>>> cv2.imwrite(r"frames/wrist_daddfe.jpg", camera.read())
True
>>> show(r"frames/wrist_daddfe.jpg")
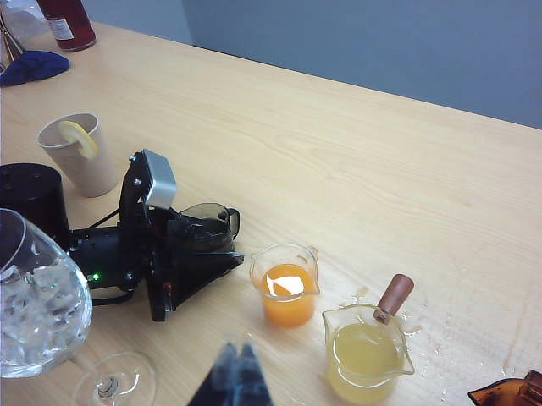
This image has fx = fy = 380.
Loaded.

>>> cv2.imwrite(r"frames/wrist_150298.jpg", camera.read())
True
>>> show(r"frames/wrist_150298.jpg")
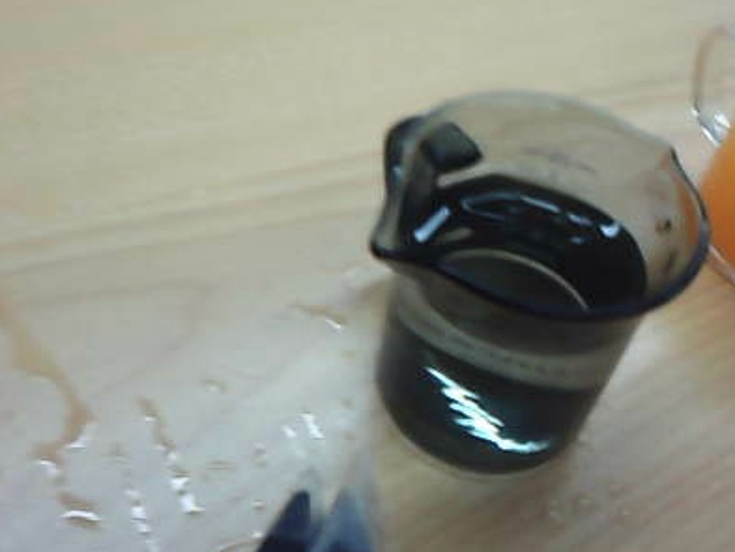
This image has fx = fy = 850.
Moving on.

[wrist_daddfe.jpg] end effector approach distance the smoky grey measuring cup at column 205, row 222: 10.7 inches
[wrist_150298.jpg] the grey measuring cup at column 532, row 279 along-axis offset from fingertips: 3.6 inches
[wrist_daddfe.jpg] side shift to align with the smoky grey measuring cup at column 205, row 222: left 2.8 inches
